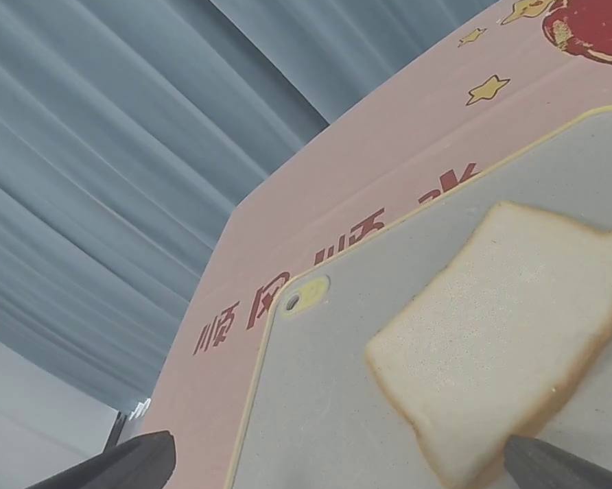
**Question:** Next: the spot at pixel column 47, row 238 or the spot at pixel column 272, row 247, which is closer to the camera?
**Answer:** the spot at pixel column 272, row 247

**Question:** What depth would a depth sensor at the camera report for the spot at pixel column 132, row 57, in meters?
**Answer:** 0.914 m

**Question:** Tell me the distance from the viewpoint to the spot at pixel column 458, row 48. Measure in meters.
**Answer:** 0.349 m

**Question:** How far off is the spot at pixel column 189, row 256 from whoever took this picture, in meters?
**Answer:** 1.446 m

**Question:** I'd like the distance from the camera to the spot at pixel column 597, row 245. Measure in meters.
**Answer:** 0.102 m

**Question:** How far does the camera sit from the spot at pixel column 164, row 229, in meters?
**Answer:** 1.371 m

